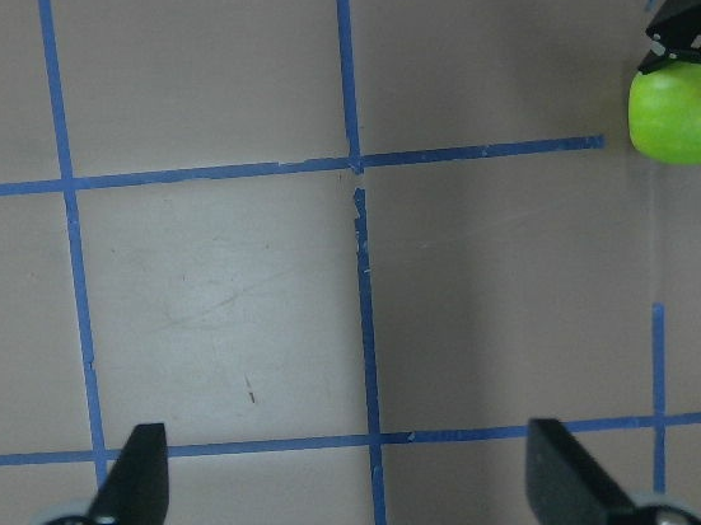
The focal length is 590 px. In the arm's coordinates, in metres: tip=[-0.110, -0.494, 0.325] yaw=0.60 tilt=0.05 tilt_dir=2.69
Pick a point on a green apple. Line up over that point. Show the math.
Green apple: at (666, 95)
Going straight down, the gripper lands at: (326, 264)
Gap right in the image ~ 0.235 m
Gap up in the image ~ 0.124 m
Image right, in the arm's axes = (cos(yaw), sin(yaw)) = (cos(0.60), sin(0.60)) = (0.825, 0.565)
Image up, in the arm's axes = (-sin(yaw), cos(yaw)) = (-0.565, 0.825)
Move = gap right * image right + gap up * image up = 0.235 * (0.825, 0.565) + 0.124 * (-0.565, 0.825) = (0.124, 0.235) m
Target = tip + move = (-0.110, -0.494) + (0.124, 0.235) = (0.014, -0.259) m
Distance to move = sqrt(0.124**2 + 0.235**2) = 0.266 m
Lined up to begin with (within 0.02 m)? 0.266 >= 0.02, so no
